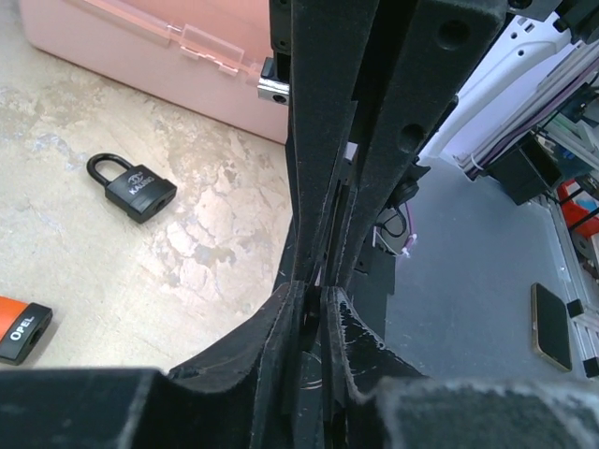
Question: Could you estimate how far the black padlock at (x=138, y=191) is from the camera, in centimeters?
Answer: 41.9 centimeters

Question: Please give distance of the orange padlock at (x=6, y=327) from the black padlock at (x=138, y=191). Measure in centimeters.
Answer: 16.9 centimeters

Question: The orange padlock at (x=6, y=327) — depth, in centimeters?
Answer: 30.3 centimeters

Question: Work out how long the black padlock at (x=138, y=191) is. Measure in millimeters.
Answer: 92 millimeters

